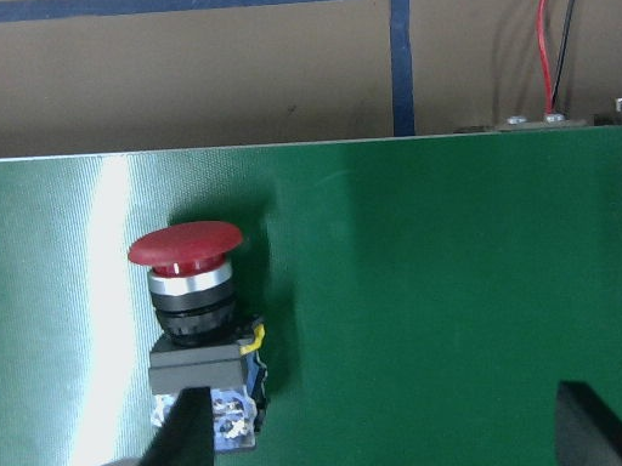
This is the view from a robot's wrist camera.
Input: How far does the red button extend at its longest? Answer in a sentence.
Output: In the real world, the longest dimension of the red button is about 0.039 meters.
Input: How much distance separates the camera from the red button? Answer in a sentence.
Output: The scene depth at the red button is 0.197 meters.
